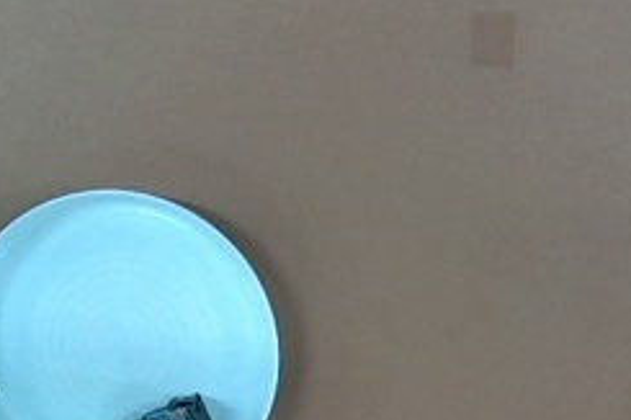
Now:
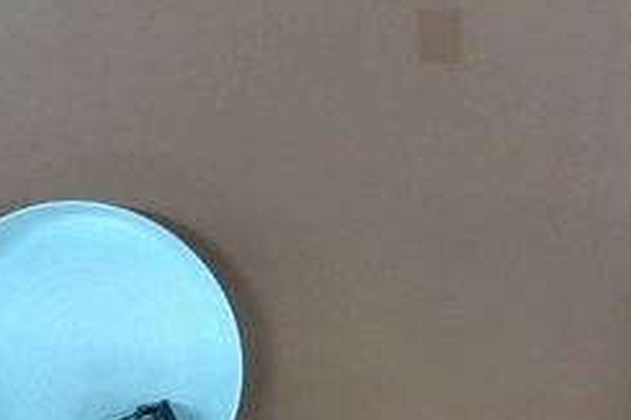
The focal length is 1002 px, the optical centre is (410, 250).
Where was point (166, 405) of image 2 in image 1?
[199, 399]
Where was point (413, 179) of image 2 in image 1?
[457, 182]
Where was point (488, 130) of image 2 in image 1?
[535, 136]
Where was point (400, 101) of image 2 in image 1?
[448, 104]
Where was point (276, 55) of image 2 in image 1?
[326, 52]
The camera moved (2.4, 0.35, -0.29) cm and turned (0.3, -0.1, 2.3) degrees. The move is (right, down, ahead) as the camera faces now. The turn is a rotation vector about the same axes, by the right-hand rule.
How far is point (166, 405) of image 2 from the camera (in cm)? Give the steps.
Same point in image 1: (199, 399)
Lens distortion: small
With the camera's turn undone = (199, 399) rotated by (-0.3, 0.1, -2.3) degrees = (207, 413)
Parallax in x = 207 − 166 = 41 px
Pixels from centre = 207 − 410 = -203 px
Depth = (focal length × move right − pixels from centre × move ahead) ÷ parallax = (1002 × 2.4 − (-203) × (-0.29)) ÷ 41 = (2404.8 − 58.87) ÷ 41 = 2345.93 ÷ 41 = 57.2 cm
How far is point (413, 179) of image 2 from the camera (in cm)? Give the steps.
Same point in image 1: (457, 182)
Lens distortion: small
With the camera's turn undone = (457, 182) rotated by (-0.3, 0.1, -2.3) degrees = (456, 185)
Parallax in x = 456 − 413 = 43 px
Pixels from centre = 456 − 410 = 46 px
Depth = (focal length × move right − pixels from centre × move ahead) ÷ parallax = (1002 × 2.4 − 46 × (-0.29)) ÷ 43 = (2404.8 − (-13.34)) ÷ 43 = 2418.14 ÷ 43 = 56.2 cm
